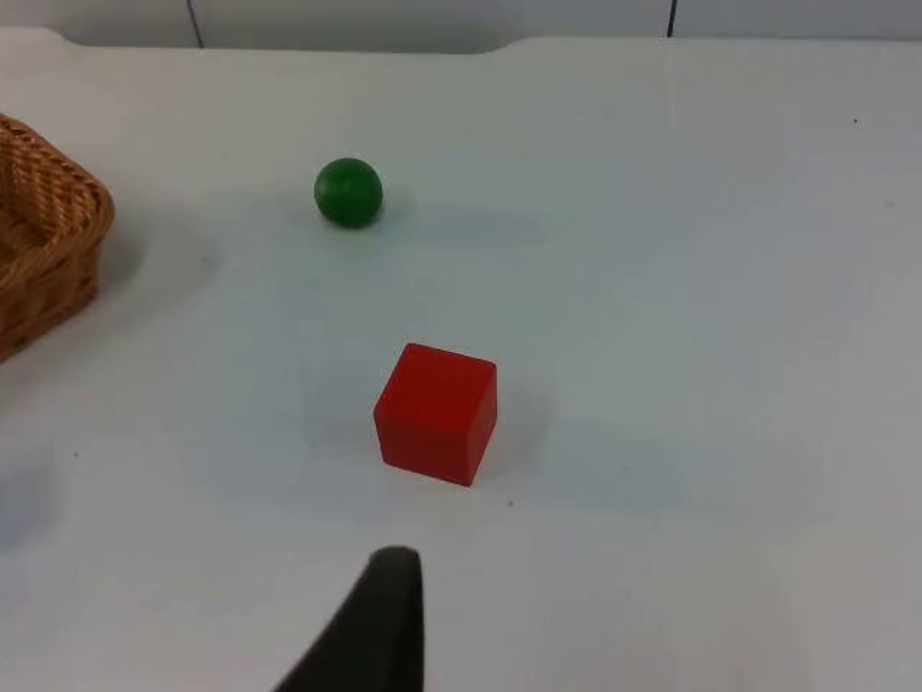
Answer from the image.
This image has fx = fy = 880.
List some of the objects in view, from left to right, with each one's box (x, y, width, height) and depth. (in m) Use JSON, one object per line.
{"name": "brown wicker basket", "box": [0, 115, 114, 245], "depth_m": 0.559}
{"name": "green ball", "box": [314, 159, 69, 69], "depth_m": 0.570}
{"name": "red cube", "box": [373, 343, 124, 143], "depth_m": 0.424}

